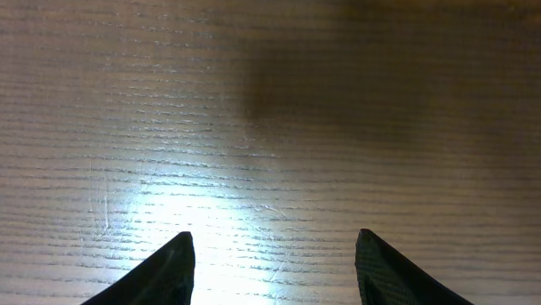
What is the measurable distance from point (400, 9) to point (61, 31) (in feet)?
0.520

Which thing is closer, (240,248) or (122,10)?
(122,10)

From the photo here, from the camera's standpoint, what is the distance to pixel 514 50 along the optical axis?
0.143m

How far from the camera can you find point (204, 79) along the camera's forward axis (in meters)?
0.137

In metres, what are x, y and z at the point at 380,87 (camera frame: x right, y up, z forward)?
(0.055, 0.032, 0.143)

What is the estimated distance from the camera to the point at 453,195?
0.507ft

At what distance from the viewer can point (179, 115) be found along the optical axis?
0.139 metres

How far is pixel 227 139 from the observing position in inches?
5.61

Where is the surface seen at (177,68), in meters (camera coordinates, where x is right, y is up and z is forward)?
(-0.044, 0.039, 0.135)

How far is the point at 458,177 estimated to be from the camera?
15.3cm

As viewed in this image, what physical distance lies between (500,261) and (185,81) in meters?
0.199

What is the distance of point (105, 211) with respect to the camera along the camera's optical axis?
145 mm

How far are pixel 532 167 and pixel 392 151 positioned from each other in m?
0.081

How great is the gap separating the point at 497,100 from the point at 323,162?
9.6 centimetres

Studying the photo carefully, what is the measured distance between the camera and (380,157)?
5.86 inches

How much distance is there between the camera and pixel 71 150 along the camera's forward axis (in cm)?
13.9

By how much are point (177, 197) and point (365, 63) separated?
11.5 centimetres

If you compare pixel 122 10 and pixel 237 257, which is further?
pixel 237 257

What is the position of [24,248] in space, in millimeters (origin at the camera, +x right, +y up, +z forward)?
(-124, -48, 146)

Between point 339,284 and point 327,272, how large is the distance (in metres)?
0.011
